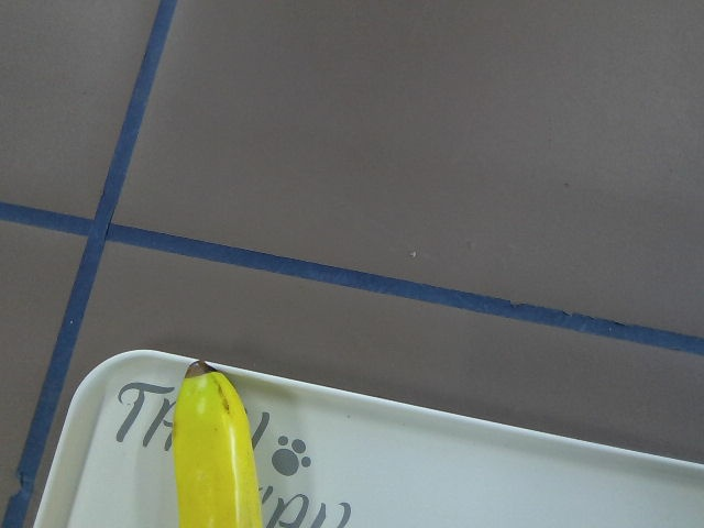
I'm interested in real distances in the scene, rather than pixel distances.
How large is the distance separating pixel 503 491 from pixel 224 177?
0.229m

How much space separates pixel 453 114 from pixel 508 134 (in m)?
0.035

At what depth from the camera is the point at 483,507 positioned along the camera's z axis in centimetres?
26.6

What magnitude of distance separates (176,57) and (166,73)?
12mm

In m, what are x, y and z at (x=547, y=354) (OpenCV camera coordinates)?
(0.109, 0.049, 0.286)

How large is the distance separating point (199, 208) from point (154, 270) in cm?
4.2

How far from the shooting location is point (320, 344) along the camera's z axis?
0.916ft

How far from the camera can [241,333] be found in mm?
278

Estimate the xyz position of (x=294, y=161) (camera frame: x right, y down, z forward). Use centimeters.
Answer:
(-3.4, -6.2, 29.9)

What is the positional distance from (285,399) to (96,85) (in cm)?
21.4

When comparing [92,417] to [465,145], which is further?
[465,145]

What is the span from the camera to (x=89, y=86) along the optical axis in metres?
0.301

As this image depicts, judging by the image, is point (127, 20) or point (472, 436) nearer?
point (472, 436)

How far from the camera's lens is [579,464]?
0.273 metres

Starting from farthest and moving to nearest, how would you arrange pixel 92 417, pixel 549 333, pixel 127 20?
1. pixel 127 20
2. pixel 549 333
3. pixel 92 417

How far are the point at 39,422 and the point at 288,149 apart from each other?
0.650 ft

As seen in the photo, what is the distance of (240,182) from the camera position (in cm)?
29.5

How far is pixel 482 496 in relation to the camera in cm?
26.7

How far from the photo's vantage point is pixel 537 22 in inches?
12.91

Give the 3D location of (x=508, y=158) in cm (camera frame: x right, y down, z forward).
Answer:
(9.4, -6.5, 30.8)

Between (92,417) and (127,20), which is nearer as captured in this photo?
(92,417)

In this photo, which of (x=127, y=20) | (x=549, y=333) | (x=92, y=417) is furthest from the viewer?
(x=127, y=20)

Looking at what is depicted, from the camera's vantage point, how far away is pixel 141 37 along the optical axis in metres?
0.309
